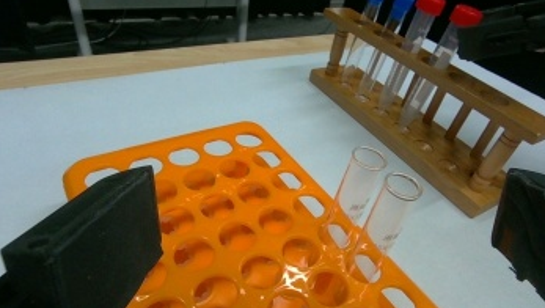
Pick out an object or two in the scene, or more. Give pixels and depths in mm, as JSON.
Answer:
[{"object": "orange rack", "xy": [266, 267], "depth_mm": 160}]

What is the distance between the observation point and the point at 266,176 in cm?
20.4

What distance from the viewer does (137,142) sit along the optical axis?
0.289 meters

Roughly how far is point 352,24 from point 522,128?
0.184 m

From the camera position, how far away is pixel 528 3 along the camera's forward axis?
0.838 feet

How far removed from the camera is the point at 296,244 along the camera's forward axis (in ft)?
0.564

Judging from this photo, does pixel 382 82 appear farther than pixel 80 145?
Yes

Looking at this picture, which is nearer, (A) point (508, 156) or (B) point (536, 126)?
(B) point (536, 126)

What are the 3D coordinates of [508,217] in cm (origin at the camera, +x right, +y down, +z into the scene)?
(5.5, 1.5, 7.6)

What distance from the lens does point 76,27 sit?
4.878 ft

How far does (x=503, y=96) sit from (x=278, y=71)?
249mm

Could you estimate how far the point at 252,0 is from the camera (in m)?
2.305

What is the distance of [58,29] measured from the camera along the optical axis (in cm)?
187.0

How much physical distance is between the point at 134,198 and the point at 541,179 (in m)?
0.090

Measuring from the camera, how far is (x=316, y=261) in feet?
0.531

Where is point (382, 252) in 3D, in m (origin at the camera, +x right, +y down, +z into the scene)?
(0.049, 0.043, 0.146)

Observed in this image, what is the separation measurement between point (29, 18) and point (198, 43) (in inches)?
32.14

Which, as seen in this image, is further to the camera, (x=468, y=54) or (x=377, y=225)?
(x=468, y=54)
